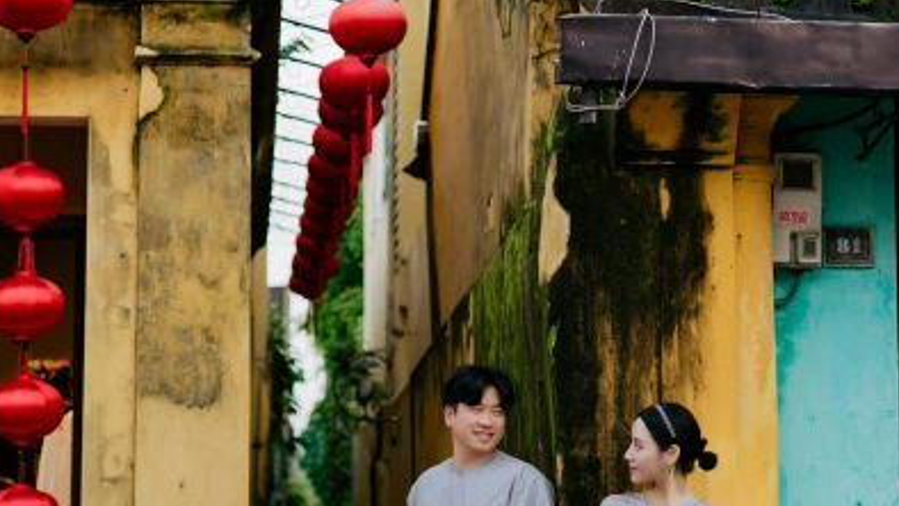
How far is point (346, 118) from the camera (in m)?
11.828
